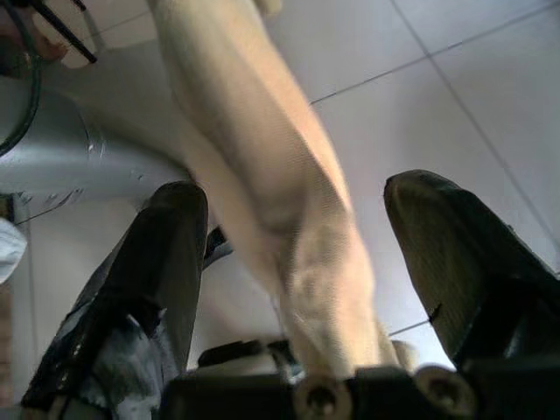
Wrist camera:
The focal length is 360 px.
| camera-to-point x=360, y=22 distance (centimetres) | 91.1 |
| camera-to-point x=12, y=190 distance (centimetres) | 26.6 |
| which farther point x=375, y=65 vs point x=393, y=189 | point x=375, y=65 |
